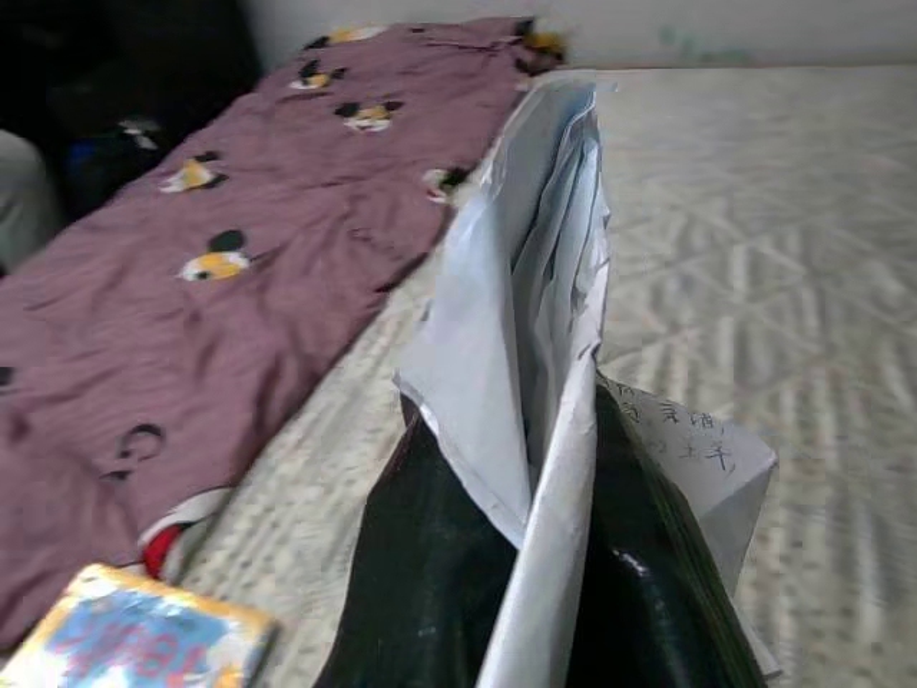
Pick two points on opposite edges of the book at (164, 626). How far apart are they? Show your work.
Real size: about 17.3 cm
Edge pixels: (37, 626), (275, 626)
Size in the image = 275 - 37 = 238 px
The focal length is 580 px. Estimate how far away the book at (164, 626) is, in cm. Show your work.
Distance = focal length * real size / size in the image = 580 * 17.3 / 238 = 42.2 cm
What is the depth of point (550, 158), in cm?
10.7
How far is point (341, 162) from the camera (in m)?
0.951
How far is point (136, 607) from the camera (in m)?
0.430
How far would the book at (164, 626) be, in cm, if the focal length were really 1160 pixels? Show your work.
Distance = focal length * real size / size in the image = 1160 * 17.3 / 238 = 84.3 cm
